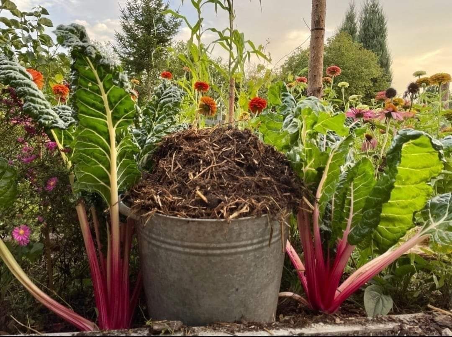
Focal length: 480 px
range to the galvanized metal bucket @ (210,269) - 85.2 cm.
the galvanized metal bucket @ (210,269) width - 25.6 cm.
